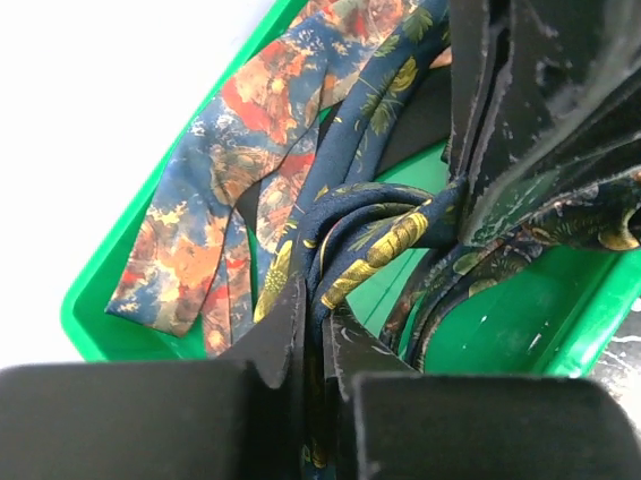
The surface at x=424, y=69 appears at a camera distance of 10.5 in.
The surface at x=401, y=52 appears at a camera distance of 10.1 in.
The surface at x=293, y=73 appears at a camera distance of 10.9 in.
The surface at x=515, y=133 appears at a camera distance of 3.3 in.
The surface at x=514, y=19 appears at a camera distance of 2.6 in.
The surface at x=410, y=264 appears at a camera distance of 9.7 in.
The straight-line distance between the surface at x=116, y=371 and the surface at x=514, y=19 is 2.8 in.
